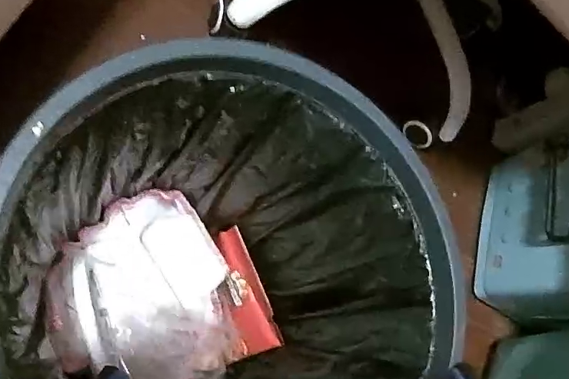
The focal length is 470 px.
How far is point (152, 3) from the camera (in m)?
0.535
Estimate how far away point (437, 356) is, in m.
0.276
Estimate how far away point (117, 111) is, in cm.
22.1
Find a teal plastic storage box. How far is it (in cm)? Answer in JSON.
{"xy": [540, 239], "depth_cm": 61.3}
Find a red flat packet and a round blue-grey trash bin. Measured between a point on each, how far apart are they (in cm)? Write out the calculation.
Red flat packet: at (247, 289), depth ≈ 42.3 cm
Round blue-grey trash bin: at (444, 239), depth ≈ 27.9 cm
Gap across the image ≈ 13.8 cm
Depth gap = 42.3 - 27.9 = 14.4 cm
Straight-line distance = √(gap across the image² + depth gap²) = √(13.8² + 14.4²) = 19.9 cm
